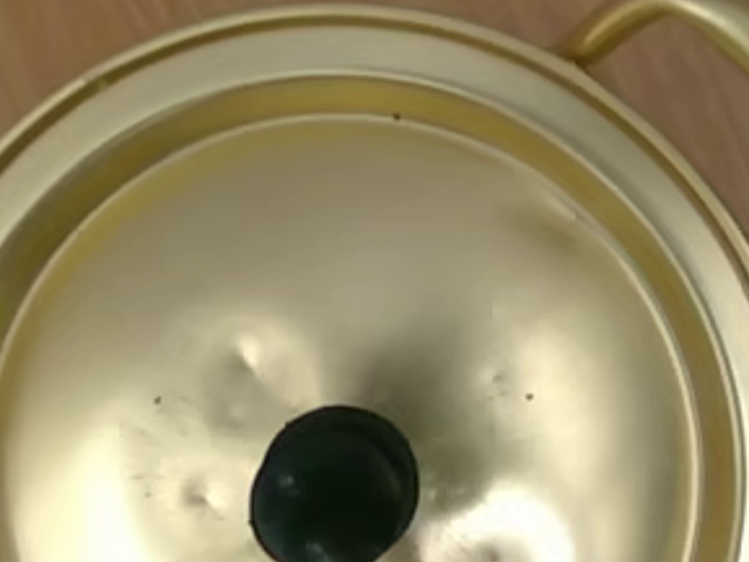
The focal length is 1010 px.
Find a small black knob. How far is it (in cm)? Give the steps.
Position in the image: (338, 485)
Edge pixels: (270, 554), (394, 430)
Apparent span = sqrt((394 - 270)^2 + (554 - 430)^2) = 175 px
True span ≈ 2.7 cm
Distance from the camera = focal length * true span / apparent span = 1010 * 2.7 / 175 = 15.6 cm
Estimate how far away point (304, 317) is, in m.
0.178
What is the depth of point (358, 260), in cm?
17.8
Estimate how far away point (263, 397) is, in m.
0.178
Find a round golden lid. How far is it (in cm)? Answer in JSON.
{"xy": [333, 330], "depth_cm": 17.8}
